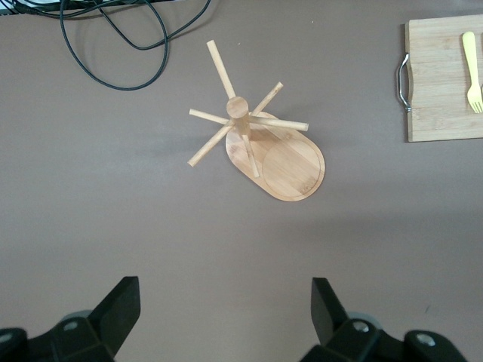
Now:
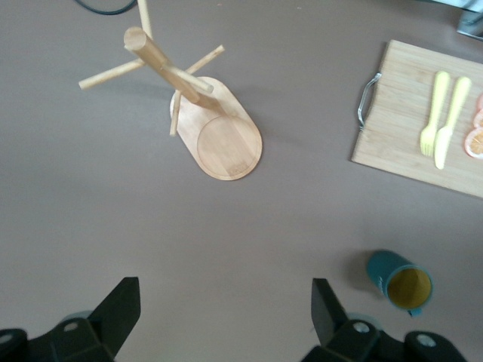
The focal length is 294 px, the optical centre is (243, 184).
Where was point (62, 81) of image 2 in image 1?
[118, 161]
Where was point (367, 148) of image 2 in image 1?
[421, 125]
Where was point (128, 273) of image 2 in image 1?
[237, 317]
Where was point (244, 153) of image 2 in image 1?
[308, 169]
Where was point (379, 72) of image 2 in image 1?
[407, 53]
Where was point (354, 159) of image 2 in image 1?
[411, 139]
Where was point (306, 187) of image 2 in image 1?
[375, 180]
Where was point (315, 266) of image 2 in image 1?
[408, 250]
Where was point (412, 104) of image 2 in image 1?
[448, 71]
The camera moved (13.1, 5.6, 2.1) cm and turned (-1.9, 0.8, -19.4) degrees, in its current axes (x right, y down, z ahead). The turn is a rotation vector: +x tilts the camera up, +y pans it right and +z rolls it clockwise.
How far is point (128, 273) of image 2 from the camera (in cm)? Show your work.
Match in image 1: (237, 317)
Lens distortion: small
Corrected for the turn = (237, 317) rotated by (1.9, -0.8, 19.4) degrees = (191, 296)
Parallax in x = 191 - 128 = 63 px
Pixels from centre = 191 - 243 = -52 px
Depth = (focal length * move right - pixels from centre * move ahead) / parallax = (294 * 13.1 - (-52) * 2.1) / 63 = (3851.4 - (-109.2)) / 63 = 3960.6 / 63 = 62.9 cm
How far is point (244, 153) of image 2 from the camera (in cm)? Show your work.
Match in image 1: (308, 169)
Lens distortion: small
Corrected for the turn = (308, 169) rotated by (1.9, -0.8, 19.4) degrees = (307, 181)
Parallax in x = 307 - 244 = 63 px
Pixels from centre = 307 - 243 = 64 px
Depth = (focal length * move right - pixels from centre * move ahead) / parallax = (294 * 13.1 - 64 * 2.1) / 63 = (3851.4 - 134.4) / 63 = 3717 / 63 = 59.0 cm
